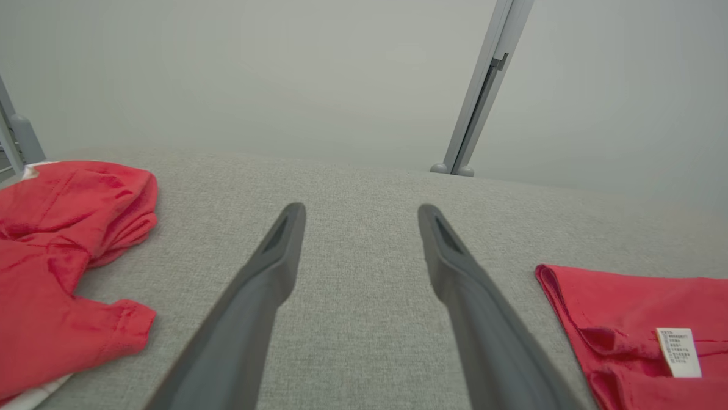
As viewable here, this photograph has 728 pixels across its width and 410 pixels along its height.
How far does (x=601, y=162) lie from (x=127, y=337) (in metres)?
0.932

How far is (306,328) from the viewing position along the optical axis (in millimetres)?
198

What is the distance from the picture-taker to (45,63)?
1.892 ft

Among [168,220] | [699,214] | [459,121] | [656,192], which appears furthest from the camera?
[656,192]

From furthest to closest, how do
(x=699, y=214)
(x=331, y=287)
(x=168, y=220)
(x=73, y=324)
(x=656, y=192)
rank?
(x=656, y=192) > (x=699, y=214) > (x=168, y=220) > (x=331, y=287) > (x=73, y=324)

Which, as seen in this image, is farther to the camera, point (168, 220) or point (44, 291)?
point (168, 220)

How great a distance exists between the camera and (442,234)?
89mm

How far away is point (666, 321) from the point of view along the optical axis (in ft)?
0.653

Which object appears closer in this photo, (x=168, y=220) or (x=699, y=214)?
(x=168, y=220)

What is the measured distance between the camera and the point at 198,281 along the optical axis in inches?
8.51

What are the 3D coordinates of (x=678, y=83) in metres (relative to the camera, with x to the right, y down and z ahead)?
(0.698, -0.268, 0.601)

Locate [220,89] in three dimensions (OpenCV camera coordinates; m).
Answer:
(-0.299, -0.241, 0.615)

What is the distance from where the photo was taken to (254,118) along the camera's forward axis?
0.652m

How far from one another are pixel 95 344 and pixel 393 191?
0.905 feet

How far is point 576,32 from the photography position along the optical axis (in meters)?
0.551

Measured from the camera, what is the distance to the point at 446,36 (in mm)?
560

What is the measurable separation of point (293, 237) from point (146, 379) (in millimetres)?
151

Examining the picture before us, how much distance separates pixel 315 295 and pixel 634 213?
45.0 centimetres

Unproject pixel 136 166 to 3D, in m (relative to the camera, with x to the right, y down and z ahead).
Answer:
(-0.253, -0.043, 0.332)

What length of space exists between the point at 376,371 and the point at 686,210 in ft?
1.876

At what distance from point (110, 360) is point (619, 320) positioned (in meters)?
0.335

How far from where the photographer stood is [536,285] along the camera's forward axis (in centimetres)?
25.2

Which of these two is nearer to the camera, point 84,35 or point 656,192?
point 84,35
